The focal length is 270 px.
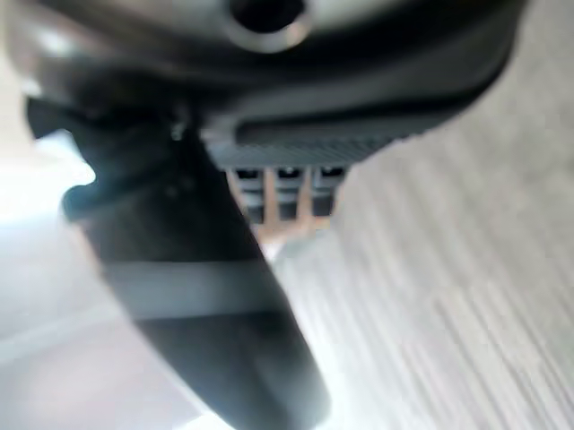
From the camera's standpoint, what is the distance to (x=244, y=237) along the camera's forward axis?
2.98 inches

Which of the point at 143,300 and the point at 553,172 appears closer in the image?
the point at 143,300

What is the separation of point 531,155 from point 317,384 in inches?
30.96

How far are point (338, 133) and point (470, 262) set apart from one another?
3.093 feet

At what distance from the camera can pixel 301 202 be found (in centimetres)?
17.5

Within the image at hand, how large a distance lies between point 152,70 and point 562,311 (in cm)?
94.1

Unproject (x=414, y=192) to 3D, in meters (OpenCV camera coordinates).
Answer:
(0.445, -0.111, 0.932)

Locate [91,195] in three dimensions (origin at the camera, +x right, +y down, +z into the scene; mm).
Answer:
(-43, -6, 60)

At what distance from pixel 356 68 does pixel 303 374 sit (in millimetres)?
84

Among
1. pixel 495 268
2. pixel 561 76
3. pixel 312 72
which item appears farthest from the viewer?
pixel 495 268

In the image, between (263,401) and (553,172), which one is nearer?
(263,401)

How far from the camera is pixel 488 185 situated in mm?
712

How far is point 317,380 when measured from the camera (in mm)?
87

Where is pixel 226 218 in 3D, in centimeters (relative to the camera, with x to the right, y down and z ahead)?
(-1.6, -0.2, 7.2)

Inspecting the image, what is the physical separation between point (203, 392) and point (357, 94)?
0.087 meters

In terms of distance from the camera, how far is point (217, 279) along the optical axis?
7.2 cm

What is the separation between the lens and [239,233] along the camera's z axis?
0.075 meters

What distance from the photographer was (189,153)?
0.219 feet

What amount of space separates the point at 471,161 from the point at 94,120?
879mm

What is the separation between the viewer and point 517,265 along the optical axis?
27.79 inches

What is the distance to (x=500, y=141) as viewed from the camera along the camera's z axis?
0.657m

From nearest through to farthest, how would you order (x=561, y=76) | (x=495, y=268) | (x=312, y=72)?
(x=312, y=72), (x=561, y=76), (x=495, y=268)
